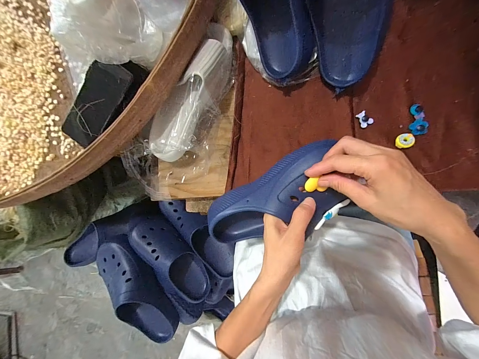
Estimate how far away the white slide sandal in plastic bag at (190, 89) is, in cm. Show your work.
Edges: (231, 35), (157, 158)
Actual size ≈ 26.1 cm
Size in pixels = √((231 - 157)² + (158 - 35)²) = 144 px
Focal length ≈ 210 px
Depth = focal length × actual size / size in pixels = 210 × 26.1 / 144 = 38.1 cm
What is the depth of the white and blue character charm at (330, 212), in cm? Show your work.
Edges: (314, 228), (349, 199)
Actual size ≈ 6.5 cm
Size in pixels = √((349 - 314)² + (228 - 199)²) = 45 px
Depth = focal length × actual size / size in pixels = 210 × 6.5 / 45 = 30.3 cm
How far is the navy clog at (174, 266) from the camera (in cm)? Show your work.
Edges: (140, 222), (202, 301)
Actual size ≈ 26.0 cm
Size in pixels = √((202 - 140)² + (301 - 222)²) = 100 px
Depth = focal length × actual size / size in pixels = 210 × 26.0 / 100 = 54.6 cm
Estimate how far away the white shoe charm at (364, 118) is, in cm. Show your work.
Edges: (360, 111), (369, 125)
Actual size ≈ 2.7 cm
Size in pixels = √((369 - 360)² + (125 - 111)²) = 17 px
Depth = focal length × actual size / size in pixels = 210 × 2.7 / 17 = 33.4 cm
